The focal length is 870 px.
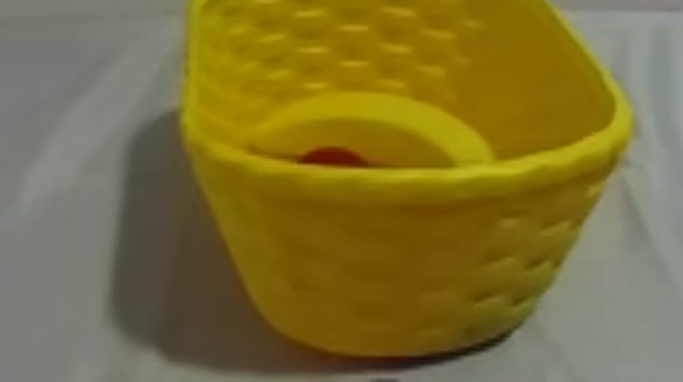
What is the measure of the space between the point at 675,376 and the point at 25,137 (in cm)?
42.5

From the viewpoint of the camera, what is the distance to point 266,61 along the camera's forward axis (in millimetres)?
498

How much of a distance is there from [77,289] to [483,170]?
225 mm

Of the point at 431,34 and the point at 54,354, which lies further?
the point at 431,34

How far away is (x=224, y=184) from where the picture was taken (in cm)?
32.4

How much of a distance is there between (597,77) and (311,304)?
0.549 ft

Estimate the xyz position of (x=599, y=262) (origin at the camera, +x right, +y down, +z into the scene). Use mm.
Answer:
(134, 37, 436)

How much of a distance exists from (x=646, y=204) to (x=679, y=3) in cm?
28.8

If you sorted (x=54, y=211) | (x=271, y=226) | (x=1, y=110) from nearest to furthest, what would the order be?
1. (x=271, y=226)
2. (x=54, y=211)
3. (x=1, y=110)

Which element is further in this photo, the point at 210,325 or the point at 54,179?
the point at 54,179

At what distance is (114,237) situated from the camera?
0.459m

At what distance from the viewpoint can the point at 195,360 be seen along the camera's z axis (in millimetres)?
382

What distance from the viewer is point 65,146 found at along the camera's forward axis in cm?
54.1

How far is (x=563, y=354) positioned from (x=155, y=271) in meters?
0.207

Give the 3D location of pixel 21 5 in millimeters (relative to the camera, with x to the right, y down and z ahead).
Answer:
(-275, -161, 698)

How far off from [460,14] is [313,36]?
0.088 metres

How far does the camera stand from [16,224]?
0.476 meters

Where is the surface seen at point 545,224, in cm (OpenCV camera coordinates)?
(8.2, 1.3, 34.3)

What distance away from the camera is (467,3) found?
49.7 cm

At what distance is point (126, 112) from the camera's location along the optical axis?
0.570 meters

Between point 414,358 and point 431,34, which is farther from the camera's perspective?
point 431,34

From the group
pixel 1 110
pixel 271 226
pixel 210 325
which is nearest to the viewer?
pixel 271 226

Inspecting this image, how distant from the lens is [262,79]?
498 mm
